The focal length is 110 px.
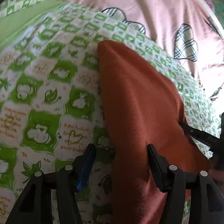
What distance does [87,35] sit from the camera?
21.6 cm

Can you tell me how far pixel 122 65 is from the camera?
6.51 inches

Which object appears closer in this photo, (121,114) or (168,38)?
(121,114)

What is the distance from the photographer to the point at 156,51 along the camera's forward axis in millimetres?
361

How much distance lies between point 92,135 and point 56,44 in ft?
0.600

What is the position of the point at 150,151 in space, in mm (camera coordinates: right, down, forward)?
(38, 39, 100)

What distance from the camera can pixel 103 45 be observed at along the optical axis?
18.7 cm

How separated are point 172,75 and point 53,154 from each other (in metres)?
0.428

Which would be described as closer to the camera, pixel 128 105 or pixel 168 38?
pixel 128 105

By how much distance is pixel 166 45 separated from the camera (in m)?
0.398

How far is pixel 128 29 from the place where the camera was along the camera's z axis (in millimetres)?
315

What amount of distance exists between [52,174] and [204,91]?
0.856 meters

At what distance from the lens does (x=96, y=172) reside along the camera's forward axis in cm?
10.8

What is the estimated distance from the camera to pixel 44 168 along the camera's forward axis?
8.5 cm

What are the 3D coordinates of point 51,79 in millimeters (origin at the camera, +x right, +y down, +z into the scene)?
(-85, -47, 136)

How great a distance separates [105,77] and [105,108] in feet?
0.155

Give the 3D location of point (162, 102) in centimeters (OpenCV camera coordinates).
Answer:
(9.7, -2.0, 19.7)

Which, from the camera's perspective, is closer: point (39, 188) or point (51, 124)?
point (39, 188)

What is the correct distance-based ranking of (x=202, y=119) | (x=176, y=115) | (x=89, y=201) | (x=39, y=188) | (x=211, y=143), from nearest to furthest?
(x=39, y=188)
(x=89, y=201)
(x=211, y=143)
(x=176, y=115)
(x=202, y=119)

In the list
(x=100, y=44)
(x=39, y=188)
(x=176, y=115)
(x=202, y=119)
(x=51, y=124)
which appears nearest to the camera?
(x=39, y=188)

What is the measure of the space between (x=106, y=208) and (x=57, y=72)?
19.0 centimetres

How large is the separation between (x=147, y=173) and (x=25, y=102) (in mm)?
158

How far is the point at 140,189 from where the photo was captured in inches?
3.37
